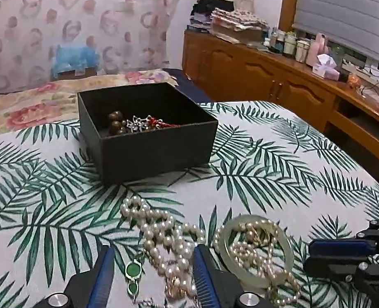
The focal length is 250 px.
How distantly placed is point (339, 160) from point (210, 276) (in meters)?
0.380

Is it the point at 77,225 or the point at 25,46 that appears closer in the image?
the point at 77,225

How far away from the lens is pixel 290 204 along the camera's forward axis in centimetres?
26.8

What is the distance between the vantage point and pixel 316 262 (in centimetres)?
16.5

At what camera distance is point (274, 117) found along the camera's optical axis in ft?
1.536

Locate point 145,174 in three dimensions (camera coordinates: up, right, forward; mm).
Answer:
(-22, -45, 262)

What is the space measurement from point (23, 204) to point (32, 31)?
195.9 cm

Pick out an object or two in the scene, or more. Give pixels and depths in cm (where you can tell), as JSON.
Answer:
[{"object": "pale jade bangle", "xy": [286, 245]}, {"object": "wooden sideboard", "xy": [278, 90], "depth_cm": 146.2}, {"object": "green pendant", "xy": [132, 272], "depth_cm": 17.2}, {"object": "black box", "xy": [154, 151], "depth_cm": 24.9}, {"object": "pearl necklace", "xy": [163, 233]}, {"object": "floral bed cover", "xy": [18, 106], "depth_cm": 101.9}]

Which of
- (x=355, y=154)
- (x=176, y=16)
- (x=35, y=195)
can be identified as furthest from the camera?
(x=176, y=16)

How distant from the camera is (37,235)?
179 mm

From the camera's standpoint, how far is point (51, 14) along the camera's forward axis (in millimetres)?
1543

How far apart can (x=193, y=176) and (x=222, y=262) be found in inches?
4.33

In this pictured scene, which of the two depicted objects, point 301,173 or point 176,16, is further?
point 176,16

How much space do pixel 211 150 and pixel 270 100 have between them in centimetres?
138.5

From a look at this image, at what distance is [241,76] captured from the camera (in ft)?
5.632

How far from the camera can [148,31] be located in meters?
1.997

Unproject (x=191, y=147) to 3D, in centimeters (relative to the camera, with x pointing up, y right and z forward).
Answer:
(0.6, 0.3, 27.3)

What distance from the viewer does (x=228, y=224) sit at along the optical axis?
215 millimetres
